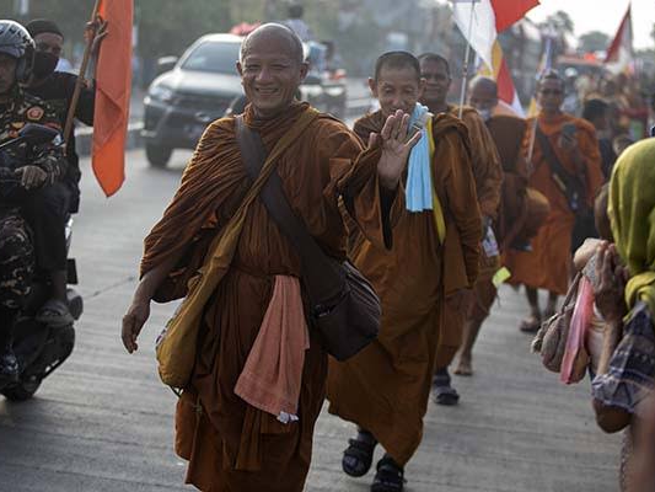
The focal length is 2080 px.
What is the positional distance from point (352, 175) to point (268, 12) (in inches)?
2062

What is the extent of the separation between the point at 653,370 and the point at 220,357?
87.9 inches

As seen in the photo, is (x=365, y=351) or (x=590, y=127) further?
(x=590, y=127)

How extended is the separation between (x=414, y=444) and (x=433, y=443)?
4.54ft

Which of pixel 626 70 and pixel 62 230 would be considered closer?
pixel 62 230

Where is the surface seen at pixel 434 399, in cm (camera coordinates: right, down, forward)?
(59, 84, 1146)

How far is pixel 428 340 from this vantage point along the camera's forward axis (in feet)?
29.3

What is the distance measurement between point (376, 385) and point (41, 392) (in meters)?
2.18

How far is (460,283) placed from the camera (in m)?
8.95

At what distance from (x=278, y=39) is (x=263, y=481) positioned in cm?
144

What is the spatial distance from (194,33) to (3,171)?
46.8 metres

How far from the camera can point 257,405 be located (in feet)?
21.6

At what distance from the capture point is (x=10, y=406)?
9857 millimetres

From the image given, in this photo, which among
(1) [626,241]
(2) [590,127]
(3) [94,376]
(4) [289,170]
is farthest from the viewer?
(2) [590,127]

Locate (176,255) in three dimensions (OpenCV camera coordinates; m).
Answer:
(-0.49, 0.03, 6.80)

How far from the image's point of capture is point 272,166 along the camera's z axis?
6.59 metres

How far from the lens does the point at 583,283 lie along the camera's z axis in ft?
18.6

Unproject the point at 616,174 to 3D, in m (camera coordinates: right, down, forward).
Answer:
(0.67, -0.17, 4.82)

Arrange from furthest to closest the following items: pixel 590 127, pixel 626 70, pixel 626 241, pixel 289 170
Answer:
pixel 626 70, pixel 590 127, pixel 289 170, pixel 626 241

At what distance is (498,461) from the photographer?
378 inches

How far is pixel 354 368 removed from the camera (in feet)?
29.3

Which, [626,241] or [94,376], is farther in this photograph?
[94,376]

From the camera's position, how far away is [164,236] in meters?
6.77
